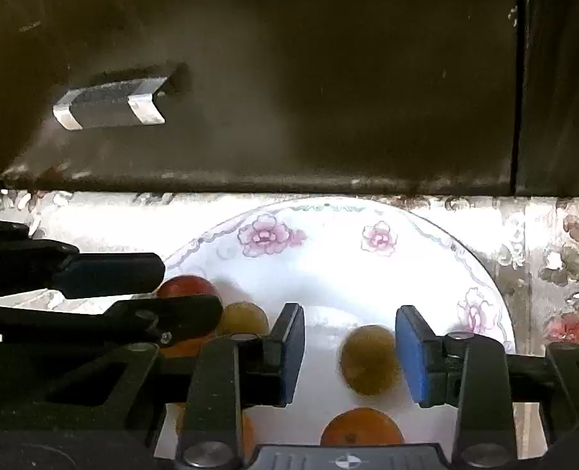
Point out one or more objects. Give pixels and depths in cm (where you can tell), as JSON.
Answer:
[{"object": "brown fruit", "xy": [367, 357], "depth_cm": 19.3}, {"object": "metal handle", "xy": [112, 105], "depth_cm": 25.3}, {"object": "orange fruit", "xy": [359, 428], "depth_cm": 15.8}, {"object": "white floral plate", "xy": [348, 254], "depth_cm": 23.0}, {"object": "red fruit", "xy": [185, 286]}]

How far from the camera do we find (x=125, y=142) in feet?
0.995

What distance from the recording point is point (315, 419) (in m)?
0.190

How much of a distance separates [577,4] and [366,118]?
115 millimetres

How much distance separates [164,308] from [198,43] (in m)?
0.137

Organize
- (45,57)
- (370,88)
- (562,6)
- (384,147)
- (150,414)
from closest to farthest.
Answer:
(150,414) → (562,6) → (370,88) → (384,147) → (45,57)

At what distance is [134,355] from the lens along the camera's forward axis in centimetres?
8.9

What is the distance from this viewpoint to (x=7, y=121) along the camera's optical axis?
33.6cm

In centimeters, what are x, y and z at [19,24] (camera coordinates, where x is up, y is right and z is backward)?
(13.1, -18.2, -25.3)

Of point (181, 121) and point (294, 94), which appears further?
point (181, 121)

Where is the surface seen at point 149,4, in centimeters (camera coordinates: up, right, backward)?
(11.5, -7.5, -21.5)

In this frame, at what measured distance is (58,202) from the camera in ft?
1.180

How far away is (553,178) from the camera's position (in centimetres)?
21.0

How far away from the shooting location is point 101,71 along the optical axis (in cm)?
26.1

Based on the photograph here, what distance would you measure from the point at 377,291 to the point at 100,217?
0.714ft

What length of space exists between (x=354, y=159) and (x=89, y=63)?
171 millimetres

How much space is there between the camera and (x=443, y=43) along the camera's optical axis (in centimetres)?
18.3

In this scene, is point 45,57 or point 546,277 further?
point 45,57
